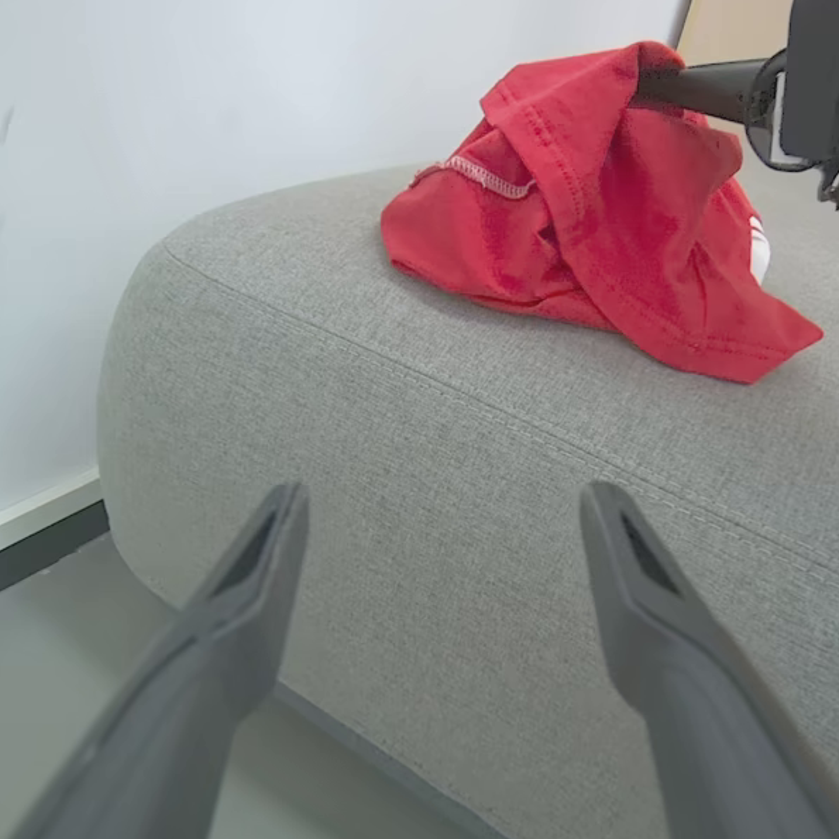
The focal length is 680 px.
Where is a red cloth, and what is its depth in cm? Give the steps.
Location: (578, 223)
Edges: (585, 324), (675, 52)
Apparent size = √((675 − 585)² + (324 − 52)²) = 287 px
True size ≈ 12.9 cm
Distance = focal length × true size / apparent size = 680 × 12.9 / 287 = 30.6 cm
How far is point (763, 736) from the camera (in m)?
0.071
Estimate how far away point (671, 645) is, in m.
0.084
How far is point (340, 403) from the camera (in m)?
0.320
